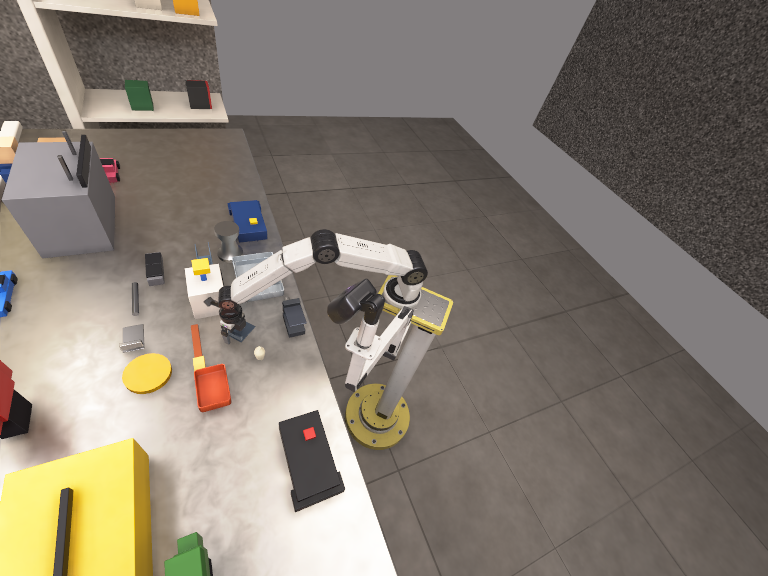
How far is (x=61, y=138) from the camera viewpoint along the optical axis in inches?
64.91

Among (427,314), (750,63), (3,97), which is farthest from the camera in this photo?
(750,63)

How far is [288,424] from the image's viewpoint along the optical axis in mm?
1079

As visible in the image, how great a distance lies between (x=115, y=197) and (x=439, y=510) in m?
2.10

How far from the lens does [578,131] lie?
15.729 ft

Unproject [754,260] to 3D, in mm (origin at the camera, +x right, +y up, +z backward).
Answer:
(3488, 259, -3450)

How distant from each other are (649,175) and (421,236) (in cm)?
293.7

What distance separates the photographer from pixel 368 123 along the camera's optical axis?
4398mm

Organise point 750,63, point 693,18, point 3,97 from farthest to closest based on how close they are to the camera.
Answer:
point 693,18 > point 750,63 > point 3,97

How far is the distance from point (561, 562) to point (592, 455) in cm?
64.5

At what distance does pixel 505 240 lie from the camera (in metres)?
3.41

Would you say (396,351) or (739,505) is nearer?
(396,351)

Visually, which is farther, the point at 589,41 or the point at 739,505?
the point at 589,41

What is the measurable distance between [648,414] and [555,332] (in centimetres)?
76.6

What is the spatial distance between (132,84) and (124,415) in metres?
2.11

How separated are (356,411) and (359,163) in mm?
2634

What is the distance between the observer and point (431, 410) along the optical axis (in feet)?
7.08

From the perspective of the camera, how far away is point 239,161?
195.9 centimetres

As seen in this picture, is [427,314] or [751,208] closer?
[427,314]

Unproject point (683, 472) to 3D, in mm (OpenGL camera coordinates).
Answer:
(1821, -1122, -2228)

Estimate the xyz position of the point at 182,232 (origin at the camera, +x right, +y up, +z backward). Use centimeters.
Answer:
(-85.2, 23.5, -155.0)

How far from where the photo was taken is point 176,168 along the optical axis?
1815 mm

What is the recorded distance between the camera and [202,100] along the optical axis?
94.91 inches
